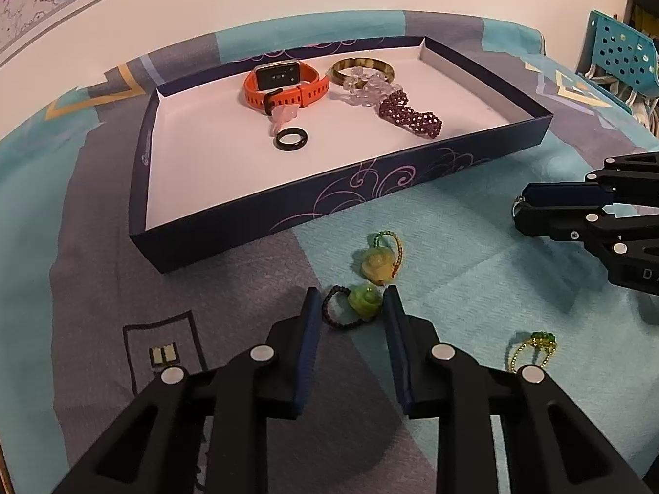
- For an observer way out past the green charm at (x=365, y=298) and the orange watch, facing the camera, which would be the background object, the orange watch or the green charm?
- The green charm
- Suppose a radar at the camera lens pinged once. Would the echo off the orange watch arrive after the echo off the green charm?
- Yes
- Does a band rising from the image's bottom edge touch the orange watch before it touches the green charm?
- No
